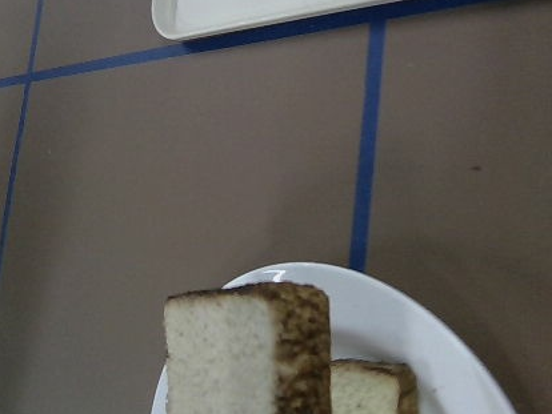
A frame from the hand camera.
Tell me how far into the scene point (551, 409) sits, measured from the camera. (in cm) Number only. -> 27.2
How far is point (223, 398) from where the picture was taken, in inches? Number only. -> 6.4
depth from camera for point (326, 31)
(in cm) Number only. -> 37.0
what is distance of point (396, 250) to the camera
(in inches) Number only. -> 12.8
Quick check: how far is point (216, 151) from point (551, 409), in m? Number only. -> 0.245
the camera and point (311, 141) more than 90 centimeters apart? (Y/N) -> N
